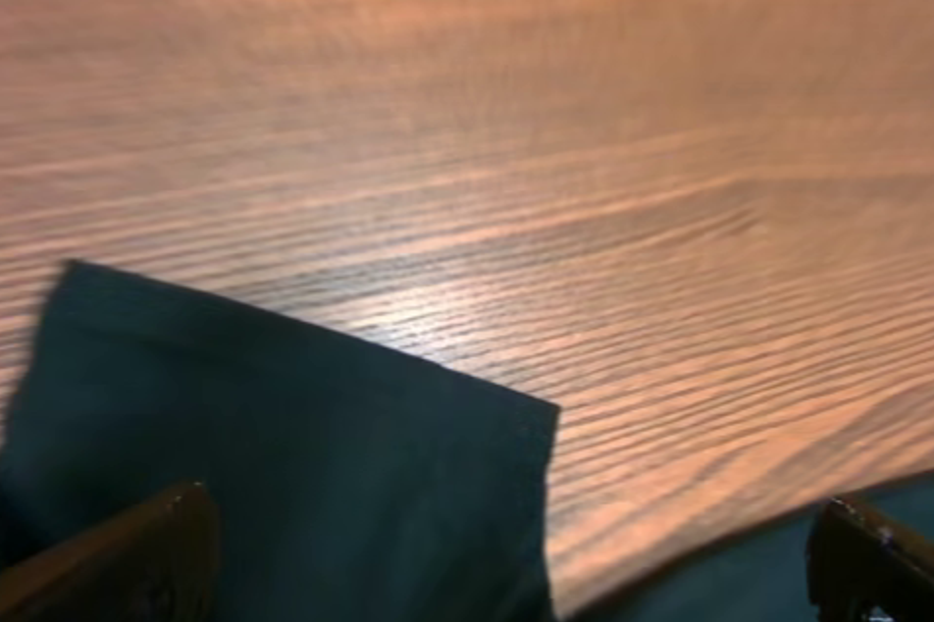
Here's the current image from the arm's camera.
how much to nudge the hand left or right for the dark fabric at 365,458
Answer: 4.7 centimeters left
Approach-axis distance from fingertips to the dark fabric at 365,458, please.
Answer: 8.3 centimeters
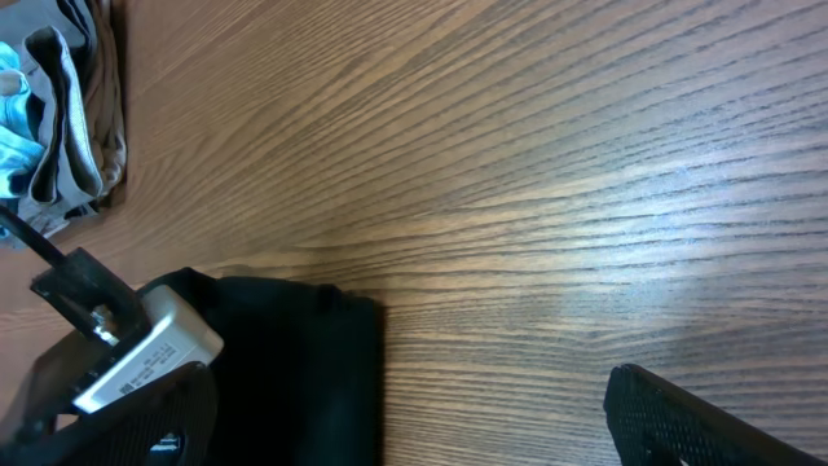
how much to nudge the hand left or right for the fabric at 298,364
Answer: 6.9 centimeters left
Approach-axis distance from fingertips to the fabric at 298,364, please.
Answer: 12.7 centimeters
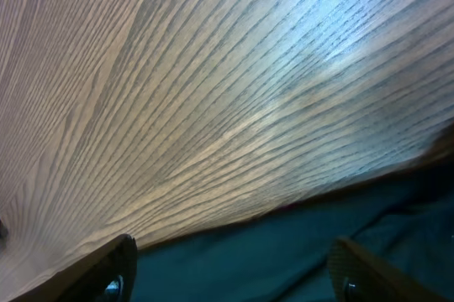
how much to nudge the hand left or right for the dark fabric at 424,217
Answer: 12.4 centimeters right
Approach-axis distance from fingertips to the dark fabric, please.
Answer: 7.0 centimeters
